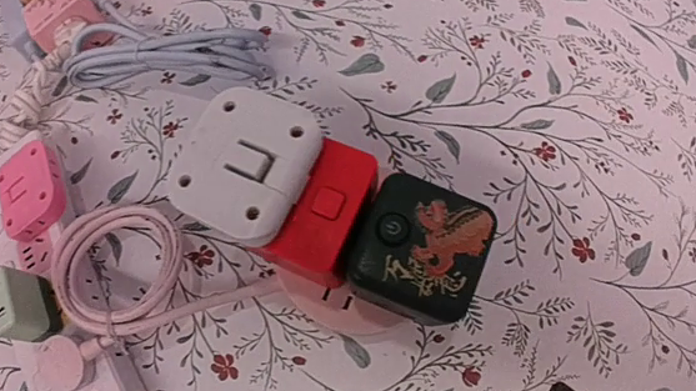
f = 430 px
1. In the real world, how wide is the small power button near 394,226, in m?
0.013 meters.
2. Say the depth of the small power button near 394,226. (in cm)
18.1 centimeters.
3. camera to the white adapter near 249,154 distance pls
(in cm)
17.8 centimeters.
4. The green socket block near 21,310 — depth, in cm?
19.1 centimeters.
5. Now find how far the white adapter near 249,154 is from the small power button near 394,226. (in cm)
6.9 centimeters.
